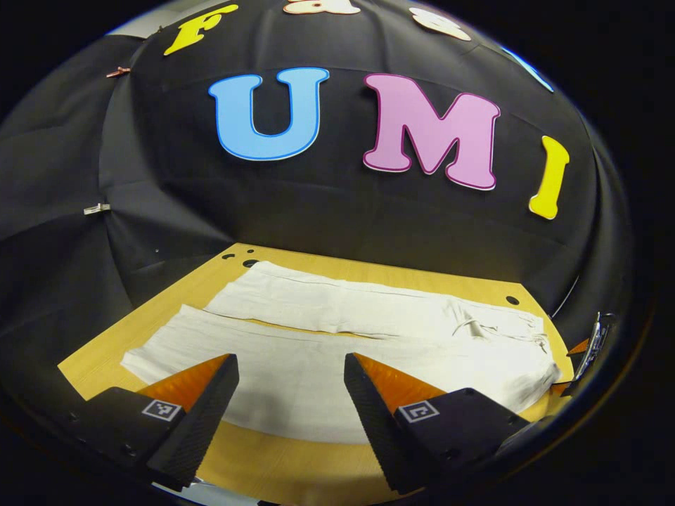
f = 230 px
- pixel (131,150) range from camera: 17.8 inches
- range to pixel (383,167): 19.4 inches
- range delta pixel (407,204) minus pixel (304,348): 7.7 inches
- pixel (157,148) z-depth: 19.4 inches
